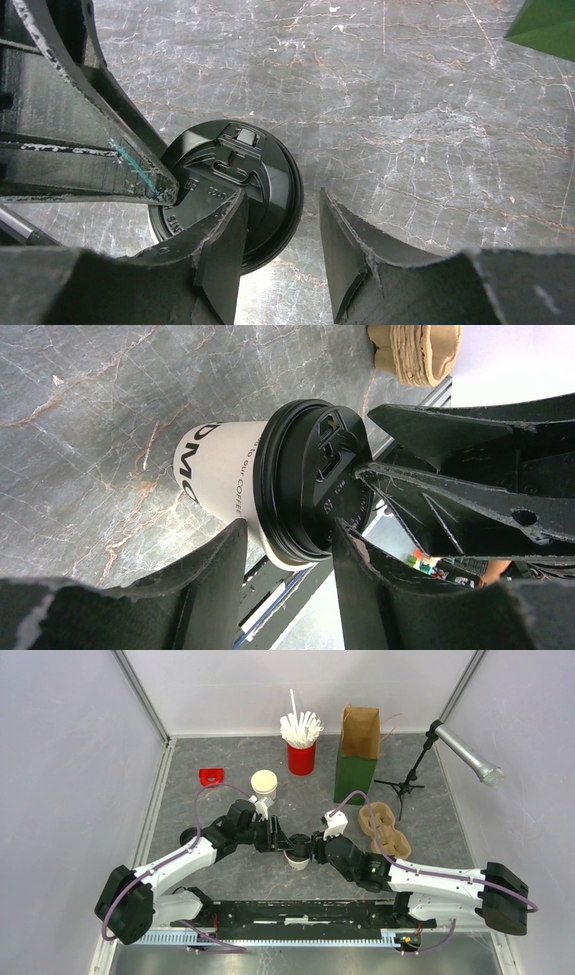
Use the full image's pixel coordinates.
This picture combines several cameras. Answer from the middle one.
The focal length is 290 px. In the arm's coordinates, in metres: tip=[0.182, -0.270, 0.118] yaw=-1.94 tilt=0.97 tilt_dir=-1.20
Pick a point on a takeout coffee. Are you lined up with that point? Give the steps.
Takeout coffee: pixel (217, 470)
Going straight down, the gripper lands at: (288, 525)
Offset right in the picture ≈ -0.010 m
Offset up in the picture ≈ 0.023 m
Picture right, in the arm's axes = (cos(yaw), sin(yaw)) = (cos(-1.94), sin(-1.94)) = (-0.361, -0.933)
Picture up, in the arm's axes = (-sin(yaw), cos(yaw)) = (0.933, -0.361)
Move = offset right * picture right + offset up * picture up = -0.010 * (-0.361, -0.933) + 0.023 * (0.933, -0.361) = (0.025, 0.001) m
New position = tip + move = (0.182, -0.270) + (0.025, 0.001) = (0.207, -0.269) m
Length of the move = sqrt(0.025^2 + 0.001^2) = 0.025 m
Lined up (within 0.02 m)? 0.025 >= 0.02, so no
